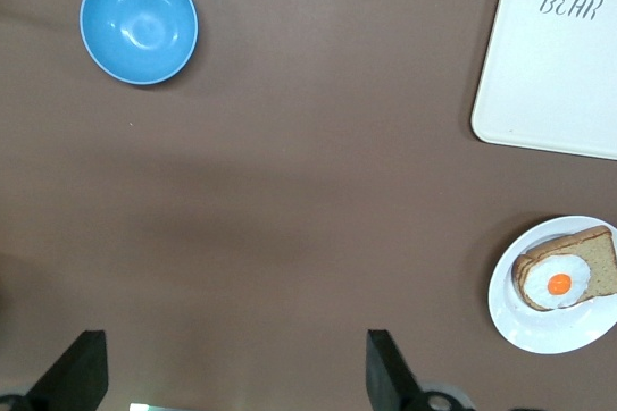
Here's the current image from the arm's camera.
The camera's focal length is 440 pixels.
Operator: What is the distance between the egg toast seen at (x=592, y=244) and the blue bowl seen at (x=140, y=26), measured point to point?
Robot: around 67.3 centimetres
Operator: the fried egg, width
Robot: around 9.1 centimetres
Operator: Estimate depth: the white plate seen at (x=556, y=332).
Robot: around 66.4 centimetres
